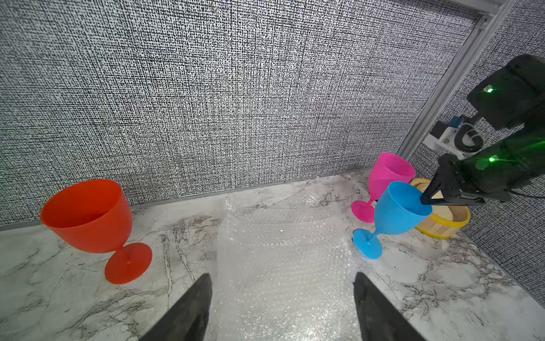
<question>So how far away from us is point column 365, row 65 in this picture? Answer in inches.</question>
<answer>18.9 in.</answer>
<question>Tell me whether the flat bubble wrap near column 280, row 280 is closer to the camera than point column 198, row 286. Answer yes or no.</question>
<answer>No.</answer>
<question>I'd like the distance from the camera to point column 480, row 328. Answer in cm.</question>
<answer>Approximately 36.7 cm.</answer>
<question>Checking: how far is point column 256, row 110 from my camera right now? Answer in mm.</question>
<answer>Its depth is about 458 mm.</answer>
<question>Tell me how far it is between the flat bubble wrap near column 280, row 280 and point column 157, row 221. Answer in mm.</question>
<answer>Around 300 mm, point to point.</answer>
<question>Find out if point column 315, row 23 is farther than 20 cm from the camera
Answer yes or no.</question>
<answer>Yes.</answer>
